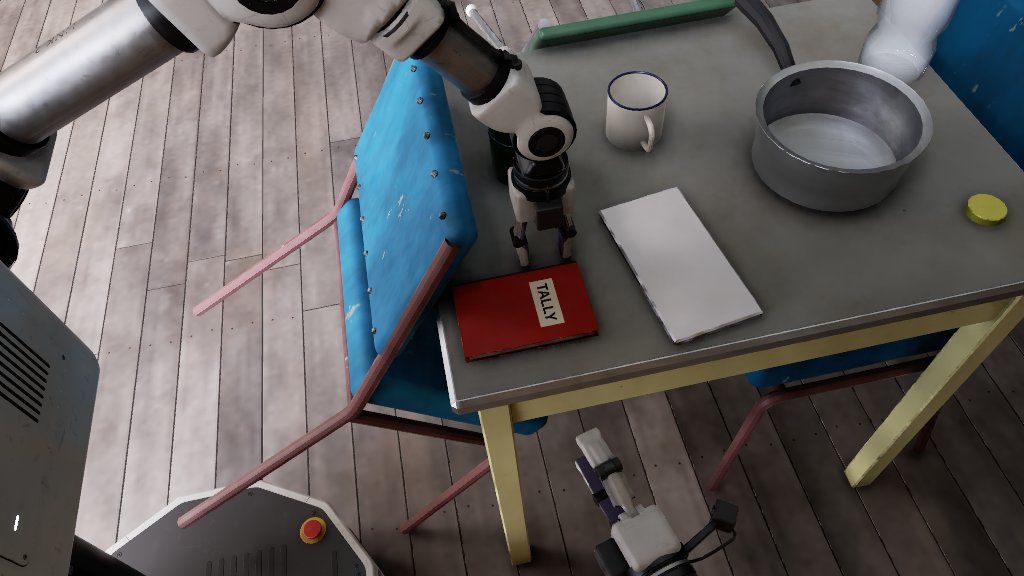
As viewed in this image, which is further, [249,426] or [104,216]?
[104,216]

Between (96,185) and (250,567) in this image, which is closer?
(250,567)

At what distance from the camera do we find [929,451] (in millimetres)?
1579

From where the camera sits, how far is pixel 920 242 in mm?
944

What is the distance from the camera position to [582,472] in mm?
811

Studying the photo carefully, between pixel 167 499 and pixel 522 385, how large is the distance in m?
1.152

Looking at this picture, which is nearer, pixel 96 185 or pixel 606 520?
pixel 606 520

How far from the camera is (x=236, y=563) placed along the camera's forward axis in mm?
1277

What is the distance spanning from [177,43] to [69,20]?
2743 millimetres

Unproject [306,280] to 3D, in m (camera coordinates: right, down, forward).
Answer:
(-0.557, -0.020, 1.964)

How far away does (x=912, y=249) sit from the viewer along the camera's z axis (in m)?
0.938

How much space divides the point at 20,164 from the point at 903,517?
162.2 cm

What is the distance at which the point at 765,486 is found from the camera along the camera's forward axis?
155.7 centimetres

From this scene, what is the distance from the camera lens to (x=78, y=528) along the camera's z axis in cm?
159.5

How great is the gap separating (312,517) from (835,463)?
1.098 m

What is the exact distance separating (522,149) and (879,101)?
1.927ft

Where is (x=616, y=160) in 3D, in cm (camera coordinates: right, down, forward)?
(15.4, -18.7, 106.6)

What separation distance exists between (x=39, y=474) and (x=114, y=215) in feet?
5.792

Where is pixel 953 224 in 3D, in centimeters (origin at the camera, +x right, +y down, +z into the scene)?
(58.3, -8.4, 95.8)

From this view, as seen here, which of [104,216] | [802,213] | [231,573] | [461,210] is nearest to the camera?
[461,210]

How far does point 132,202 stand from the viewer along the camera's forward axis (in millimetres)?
2180

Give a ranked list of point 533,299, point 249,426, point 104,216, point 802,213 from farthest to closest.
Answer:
1. point 104,216
2. point 249,426
3. point 802,213
4. point 533,299

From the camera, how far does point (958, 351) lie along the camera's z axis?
1.117m
